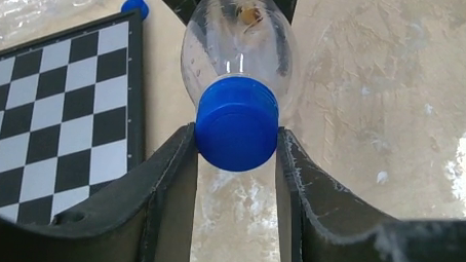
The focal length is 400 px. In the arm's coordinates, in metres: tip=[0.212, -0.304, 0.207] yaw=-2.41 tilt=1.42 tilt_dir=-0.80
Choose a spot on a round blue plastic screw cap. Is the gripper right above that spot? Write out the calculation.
Round blue plastic screw cap: pixel (136, 2)
Going straight down, the gripper lands at: (235, 139)
Gap right in the image ≈ -0.183 m
Gap up in the image ≈ 0.261 m
Image right, in the arm's axes = (cos(yaw), sin(yaw)) = (cos(-2.41), sin(-2.41)) = (-0.744, -0.668)
Image up, in the arm's axes = (-sin(yaw), cos(yaw)) = (0.668, -0.744)
Move = gap right × image right + gap up × image up = -0.183 × (-0.744, -0.668) + 0.261 × (0.668, -0.744) = (0.310, -0.072) m
New position = tip + move = (0.212, -0.304) + (0.310, -0.072) = (0.522, -0.376) m
Length of the move = √(0.310² + (-0.072)²) = 0.318 m
Lined up (within 0.02 m)? 0.318 ≥ 0.02, so no
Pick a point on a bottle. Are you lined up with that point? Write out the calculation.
Bottle: pixel (8, 12)
Going straight down, the gripper lands at: (235, 139)
Gap right in the image ≈ -0.335 m
Gap up in the image ≈ 0.259 m
Image right, in the arm's axes = (cos(yaw), sin(yaw)) = (cos(-2.41), sin(-2.41)) = (-0.744, -0.668)
Image up, in the arm's axes = (-sin(yaw), cos(yaw)) = (0.668, -0.744)
Move = gap right × image right + gap up × image up = -0.335 × (-0.744, -0.668) + 0.259 × (0.668, -0.744) = (0.422, 0.031) m
New position = tip + move = (0.212, -0.304) + (0.422, 0.031) = (0.634, -0.273) m
Length of the move = √(0.422² + 0.031²) = 0.423 m
Lined up (within 0.02 m)? 0.423 ≥ 0.02, so no
